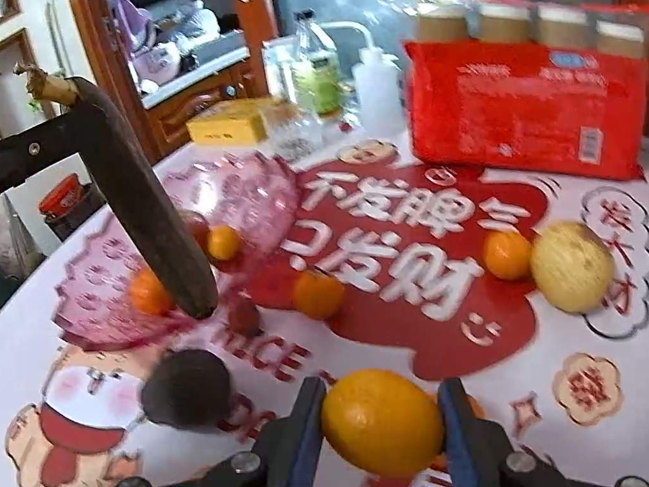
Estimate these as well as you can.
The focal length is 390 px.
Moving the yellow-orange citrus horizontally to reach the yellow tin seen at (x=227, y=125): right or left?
Left
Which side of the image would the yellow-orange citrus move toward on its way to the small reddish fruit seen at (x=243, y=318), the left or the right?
Left
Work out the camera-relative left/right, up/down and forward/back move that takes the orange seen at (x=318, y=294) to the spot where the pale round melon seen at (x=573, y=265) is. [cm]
Right 18.2 centimeters, then up 2.1 centimeters, then back 4.5 centimeters
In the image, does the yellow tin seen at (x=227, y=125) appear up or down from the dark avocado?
Up
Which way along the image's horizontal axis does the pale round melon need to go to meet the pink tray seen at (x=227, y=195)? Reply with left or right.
Left
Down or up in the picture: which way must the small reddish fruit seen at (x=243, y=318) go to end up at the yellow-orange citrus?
Down
